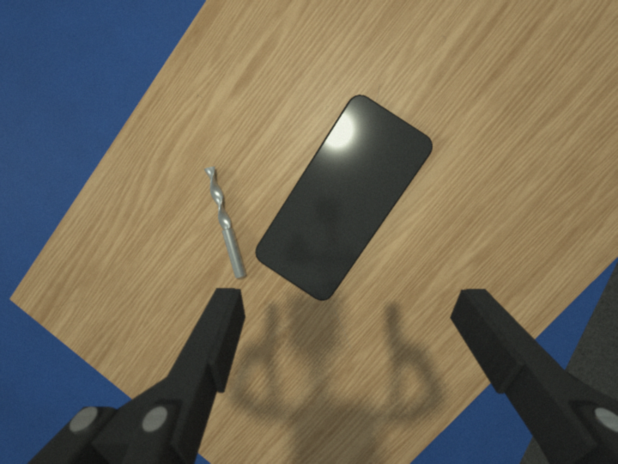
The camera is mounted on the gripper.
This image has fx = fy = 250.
Input: distance camera the phone at (343, 197)
A: 40 centimeters
B: 19 centimeters
Output: B
Input: distance the phone at (343, 197) and the point at (395, 338)
A: 18 centimeters
B: 13 centimeters
Output: B
Input: What's the depth of the point at (140, 137) in this frame?
A: 9 centimeters
B: 6 centimeters
C: 14 centimeters
D: 21 centimeters
Output: D
Input: For this image, determine the depth of the point at (160, 198).
A: 12 centimeters
B: 21 centimeters
C: 37 centimeters
Output: B
